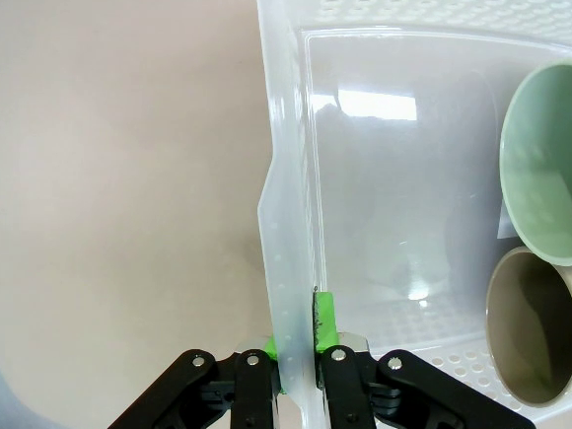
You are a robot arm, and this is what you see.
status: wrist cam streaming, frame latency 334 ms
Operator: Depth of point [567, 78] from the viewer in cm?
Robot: 12.3
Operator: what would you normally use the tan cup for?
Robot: It's normally used for drinking.
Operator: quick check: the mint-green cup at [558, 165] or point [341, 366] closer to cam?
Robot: point [341, 366]
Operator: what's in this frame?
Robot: A black gripper with green fingertips is pinching the wall of a translucent white plastic basket that holds a green cup and a tan cup on a pale surface.
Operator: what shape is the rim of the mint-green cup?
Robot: The rim is round, looking like an oval from this angle.
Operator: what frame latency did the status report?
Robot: The reported frame latency is 334 ms.
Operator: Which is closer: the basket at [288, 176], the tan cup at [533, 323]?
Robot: basket
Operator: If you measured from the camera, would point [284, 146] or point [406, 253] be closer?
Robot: point [284, 146]
